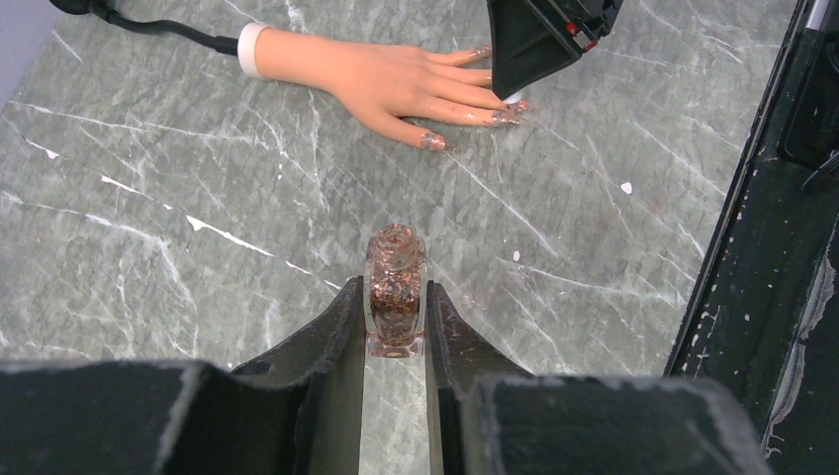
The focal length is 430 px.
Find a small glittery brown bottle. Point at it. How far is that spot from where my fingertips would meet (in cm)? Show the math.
Where the fingertips would meet: pixel (400, 290), depth ≈ 14.9 cm
Small glittery brown bottle: pixel (394, 269), depth ≈ 13.4 cm
Ahead = object depth - fingertip depth = 13.4 - 14.9 = -1.5 cm
Right of the fingertips ≈ -0.1 cm
Down from the fingertips ≈ -0.8 cm
Total distance = √(ahead² + right² + down²) = √((-1.5)² + (-0.1)² + (-0.8)²) = 1.7 cm
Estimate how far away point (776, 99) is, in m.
0.346
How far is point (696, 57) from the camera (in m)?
0.364
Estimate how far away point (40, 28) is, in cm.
47.2
